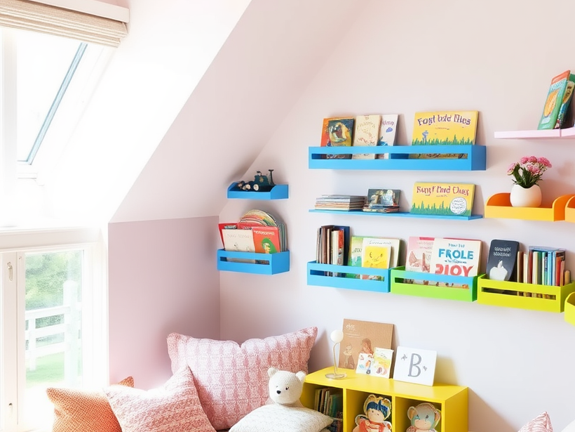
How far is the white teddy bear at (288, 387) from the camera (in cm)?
350.4
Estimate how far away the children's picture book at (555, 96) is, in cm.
296.9
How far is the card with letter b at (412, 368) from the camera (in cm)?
353.1
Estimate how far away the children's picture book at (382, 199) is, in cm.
362.1
